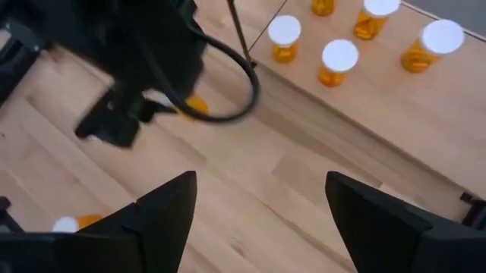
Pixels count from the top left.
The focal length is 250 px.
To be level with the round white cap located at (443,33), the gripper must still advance 230 millimetres.
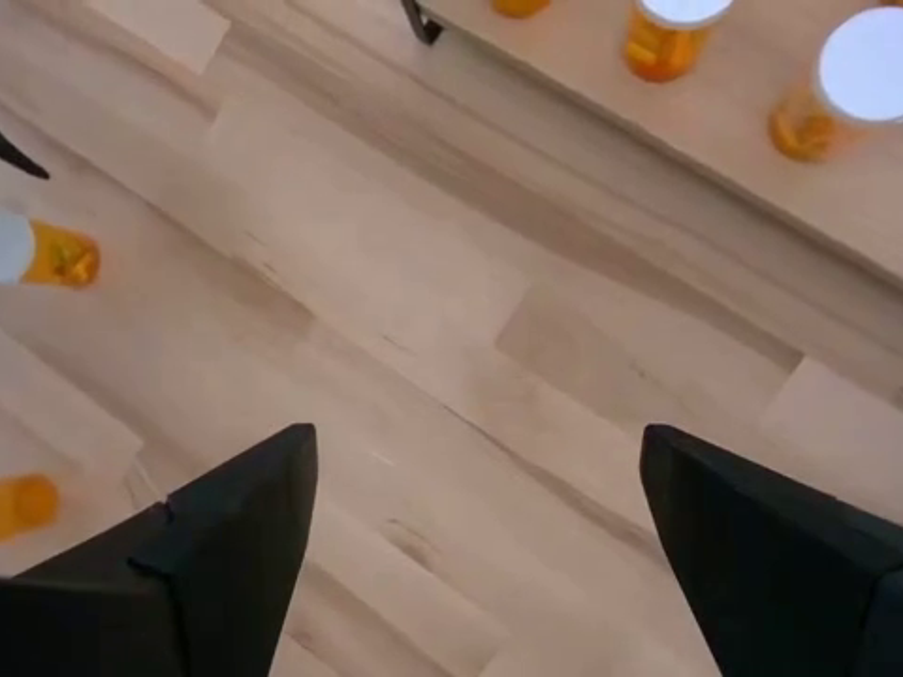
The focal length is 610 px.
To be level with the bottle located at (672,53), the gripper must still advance 228 millimetres.
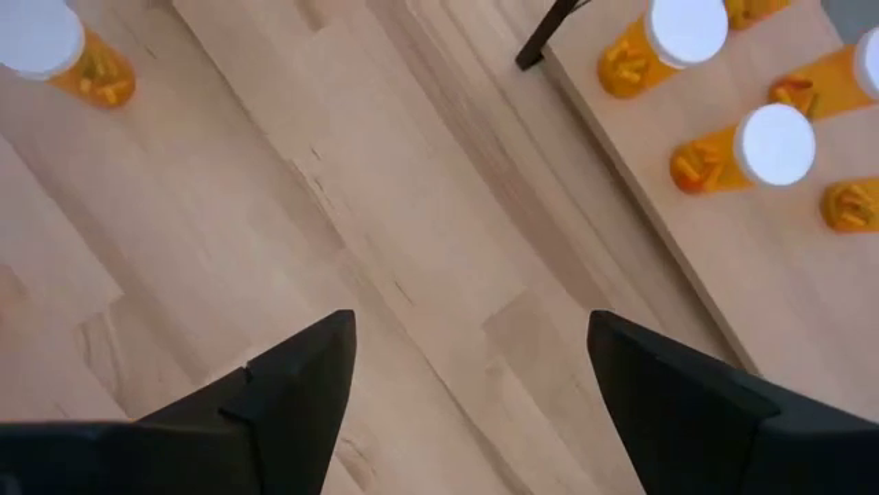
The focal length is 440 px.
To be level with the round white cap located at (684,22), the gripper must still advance 169 millimetres.
